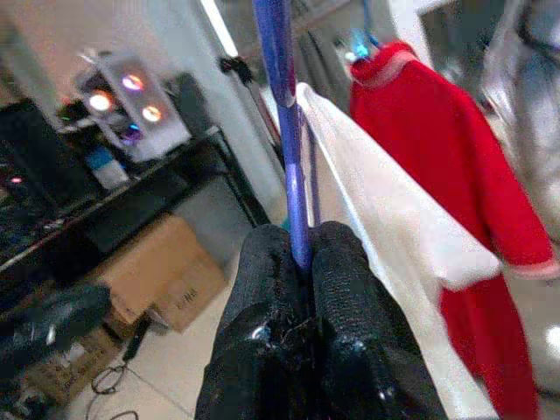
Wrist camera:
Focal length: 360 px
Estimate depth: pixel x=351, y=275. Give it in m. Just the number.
0.070
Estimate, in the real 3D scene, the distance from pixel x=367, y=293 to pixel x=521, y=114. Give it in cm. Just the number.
56.2
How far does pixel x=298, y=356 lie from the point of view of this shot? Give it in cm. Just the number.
6.0
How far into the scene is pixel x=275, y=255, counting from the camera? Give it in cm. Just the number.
7.8
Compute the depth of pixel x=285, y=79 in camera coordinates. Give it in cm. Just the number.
7.2
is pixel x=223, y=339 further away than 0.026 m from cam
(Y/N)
Y
